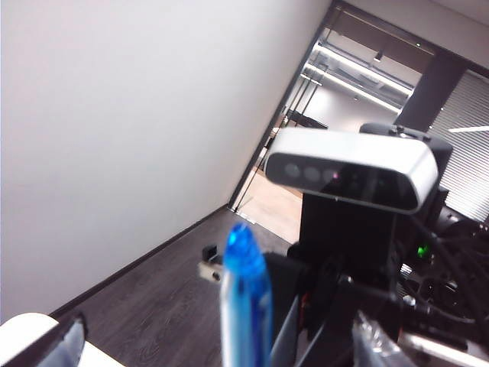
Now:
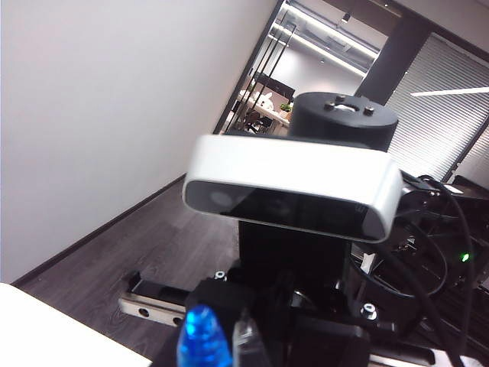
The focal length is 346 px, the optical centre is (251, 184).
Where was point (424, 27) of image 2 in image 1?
[458, 65]
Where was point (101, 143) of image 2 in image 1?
[140, 180]
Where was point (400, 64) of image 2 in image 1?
[436, 101]
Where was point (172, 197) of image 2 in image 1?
[204, 233]
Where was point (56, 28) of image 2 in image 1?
[105, 78]
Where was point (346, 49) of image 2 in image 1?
[379, 86]
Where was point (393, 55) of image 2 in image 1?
[427, 91]
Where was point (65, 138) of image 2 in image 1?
[107, 176]
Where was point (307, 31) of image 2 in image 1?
[339, 70]
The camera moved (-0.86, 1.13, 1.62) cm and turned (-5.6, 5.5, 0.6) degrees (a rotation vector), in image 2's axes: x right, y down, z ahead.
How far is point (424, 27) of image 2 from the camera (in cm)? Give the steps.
Match in image 1: (458, 65)
Lens distortion: small
Corrected for the turn = (458, 65) rotated by (5.6, -5.5, -0.6) degrees = (421, 31)
Parallax in y = 31 - 27 = 4 px, too small to triangulate
Depth ≈ 277.9 cm
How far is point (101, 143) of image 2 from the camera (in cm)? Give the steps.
Match in image 1: (140, 180)
Lens distortion: small
Corrected for the turn = (140, 180) rotated by (5.6, -5.5, -0.6) degrees = (101, 147)
Parallax in y = 147 - 143 = 4 px, too small to triangulate
Depth ≈ 140.3 cm
